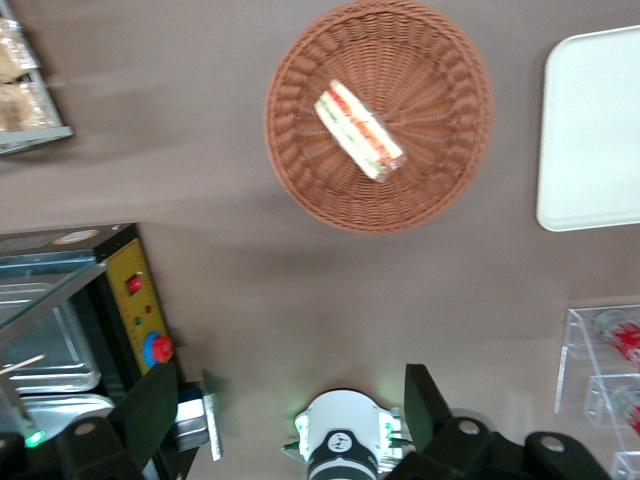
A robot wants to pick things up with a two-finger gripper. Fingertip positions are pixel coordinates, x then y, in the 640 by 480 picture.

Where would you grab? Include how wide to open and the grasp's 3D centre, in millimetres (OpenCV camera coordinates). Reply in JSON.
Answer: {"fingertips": [[349, 161], [385, 121]], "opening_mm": 64, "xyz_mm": [53, -125, 469]}

